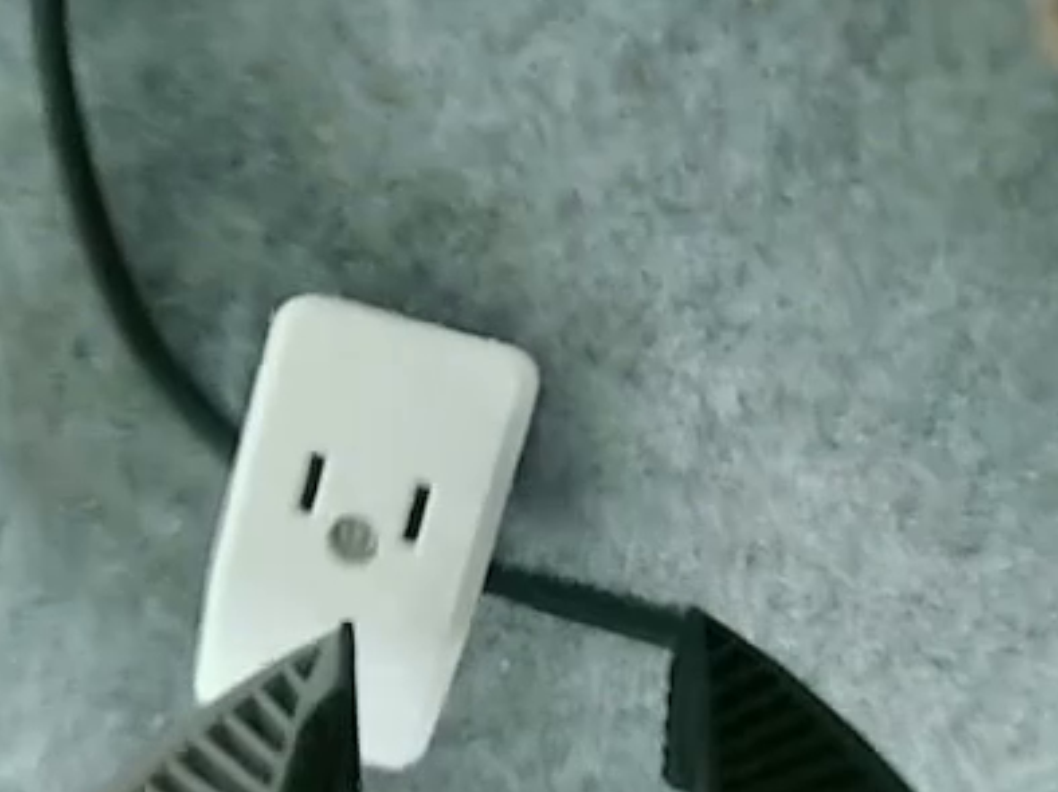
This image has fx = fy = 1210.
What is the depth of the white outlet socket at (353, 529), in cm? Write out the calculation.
True size ≈ 3.4 cm
Edges: (227, 493), (488, 568)
Size in pixels = √((488 − 227)² + (568 − 493)²) = 272 px
Distance from the camera = focal length × true size ÷ size in pixels = 1210 × 3.4 ÷ 272 = 15.1 cm
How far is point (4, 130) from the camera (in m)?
0.156
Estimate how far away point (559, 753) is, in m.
0.162
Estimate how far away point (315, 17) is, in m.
0.149
